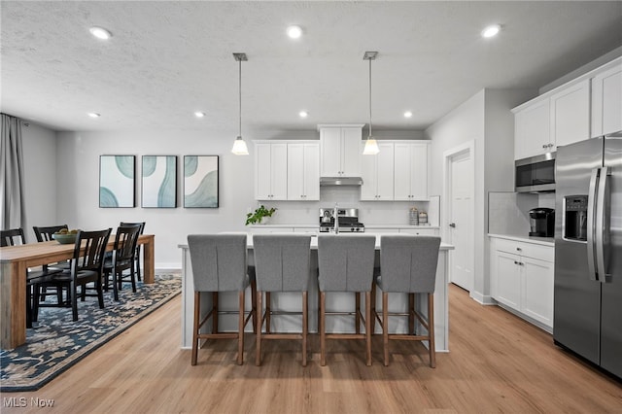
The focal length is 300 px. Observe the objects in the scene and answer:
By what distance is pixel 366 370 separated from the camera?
2209 mm

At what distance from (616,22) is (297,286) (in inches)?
129

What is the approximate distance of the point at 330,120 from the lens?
504 cm

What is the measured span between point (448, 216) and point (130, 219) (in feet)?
19.3

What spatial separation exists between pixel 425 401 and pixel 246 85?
358cm

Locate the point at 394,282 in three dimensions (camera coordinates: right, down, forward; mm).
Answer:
(636, 576, 2264)

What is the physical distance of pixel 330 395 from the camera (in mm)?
1917

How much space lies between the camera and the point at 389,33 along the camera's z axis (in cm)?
250

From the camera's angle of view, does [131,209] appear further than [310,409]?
Yes

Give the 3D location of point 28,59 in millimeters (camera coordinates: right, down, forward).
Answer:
(-2868, -1495, 3006)

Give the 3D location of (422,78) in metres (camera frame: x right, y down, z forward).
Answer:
(1.28, -1.49, 3.42)

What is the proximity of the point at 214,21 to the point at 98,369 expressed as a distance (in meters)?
2.82

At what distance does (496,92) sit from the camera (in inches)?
146

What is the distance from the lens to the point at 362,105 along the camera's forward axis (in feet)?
14.2

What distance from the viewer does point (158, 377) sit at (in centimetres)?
212

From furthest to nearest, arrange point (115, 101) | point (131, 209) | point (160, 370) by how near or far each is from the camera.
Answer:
point (131, 209) > point (115, 101) > point (160, 370)

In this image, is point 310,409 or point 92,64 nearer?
point 310,409

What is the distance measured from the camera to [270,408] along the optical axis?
1.79 metres

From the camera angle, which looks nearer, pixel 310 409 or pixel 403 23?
pixel 310 409

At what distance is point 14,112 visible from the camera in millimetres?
4688

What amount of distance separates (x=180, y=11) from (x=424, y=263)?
8.71 feet

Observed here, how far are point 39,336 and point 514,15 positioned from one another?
486 cm

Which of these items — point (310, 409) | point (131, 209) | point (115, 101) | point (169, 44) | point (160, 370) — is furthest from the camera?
point (131, 209)
